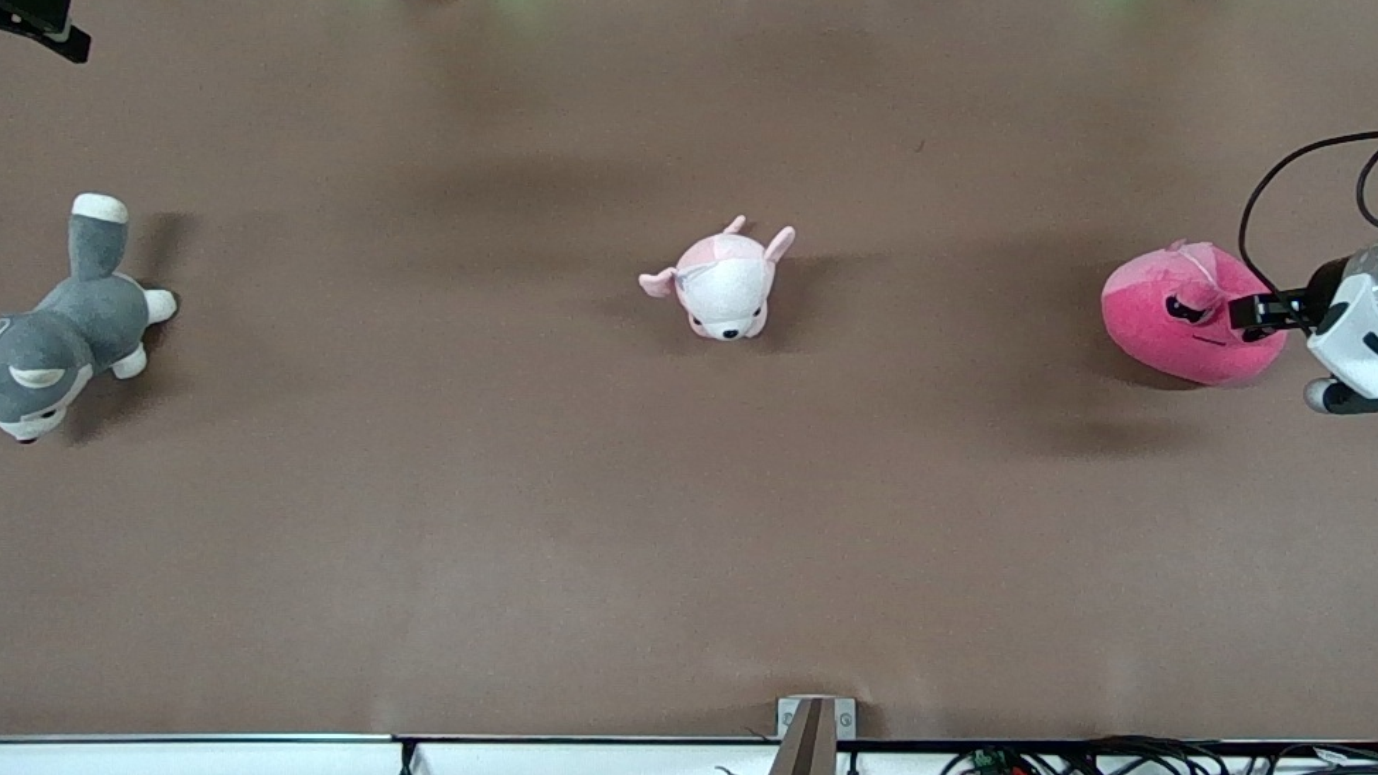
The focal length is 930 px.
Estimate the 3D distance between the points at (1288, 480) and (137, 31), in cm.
157.4
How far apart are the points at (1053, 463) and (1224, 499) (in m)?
0.19
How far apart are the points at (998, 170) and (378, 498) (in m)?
0.83
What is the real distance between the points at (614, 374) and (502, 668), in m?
0.33
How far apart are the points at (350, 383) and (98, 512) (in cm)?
29.7
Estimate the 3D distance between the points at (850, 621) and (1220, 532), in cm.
41.6
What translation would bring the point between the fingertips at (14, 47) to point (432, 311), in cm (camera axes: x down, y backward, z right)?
20.4, -49.3, 8.7
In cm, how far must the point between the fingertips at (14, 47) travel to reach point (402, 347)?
54.2
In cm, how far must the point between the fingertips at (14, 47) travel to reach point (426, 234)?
54.2
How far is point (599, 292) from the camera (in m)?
1.14
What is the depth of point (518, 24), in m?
1.27
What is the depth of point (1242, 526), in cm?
102.4
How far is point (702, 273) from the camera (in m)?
0.95
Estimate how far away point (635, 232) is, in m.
1.16
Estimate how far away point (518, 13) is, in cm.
128.2
